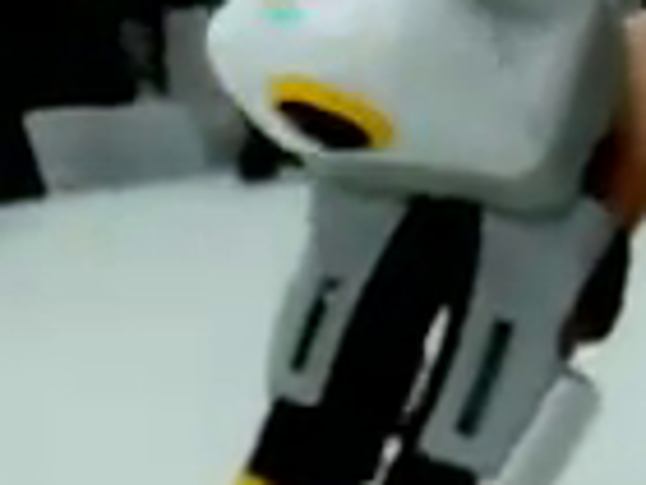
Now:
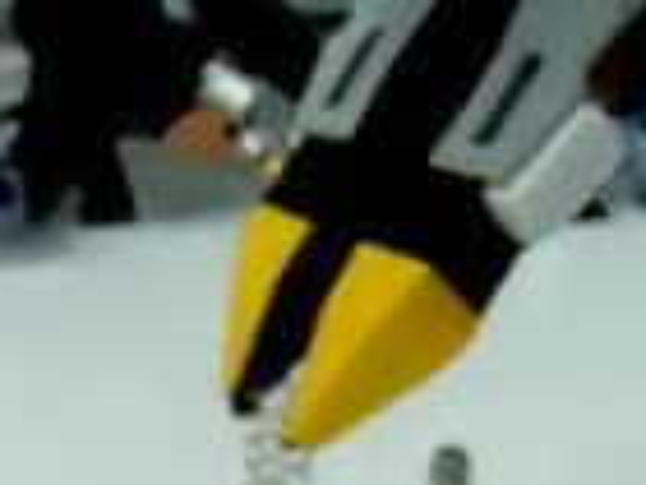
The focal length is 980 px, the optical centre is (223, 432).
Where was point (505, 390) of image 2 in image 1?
hidden
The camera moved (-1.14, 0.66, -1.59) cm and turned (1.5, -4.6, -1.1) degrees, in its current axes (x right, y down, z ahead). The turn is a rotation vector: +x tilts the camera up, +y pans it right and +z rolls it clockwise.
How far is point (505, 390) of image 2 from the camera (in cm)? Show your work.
Match in image 1: hidden, so can't triangulate
Estimated depth ~ 58.2 cm
